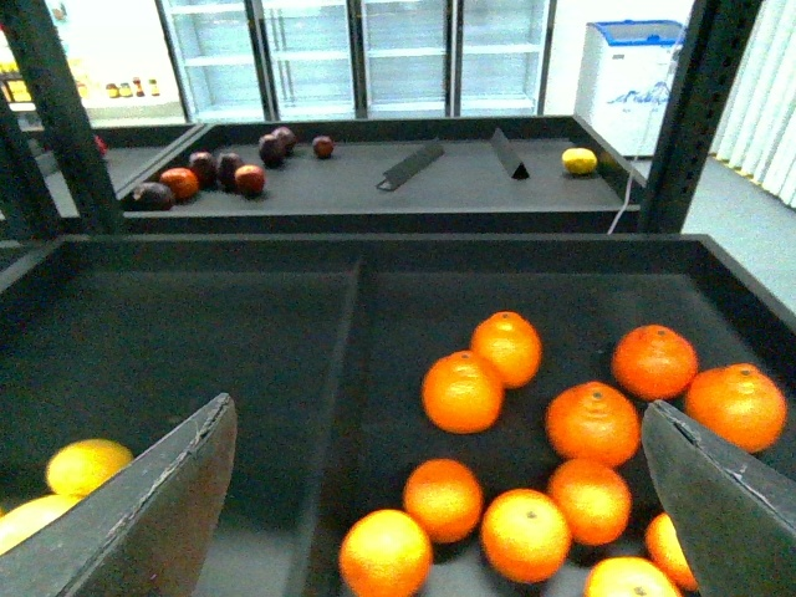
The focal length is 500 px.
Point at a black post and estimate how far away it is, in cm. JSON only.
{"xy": [719, 27], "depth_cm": 68.9}
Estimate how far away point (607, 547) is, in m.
0.459
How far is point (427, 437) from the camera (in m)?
0.593
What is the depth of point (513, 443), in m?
0.578
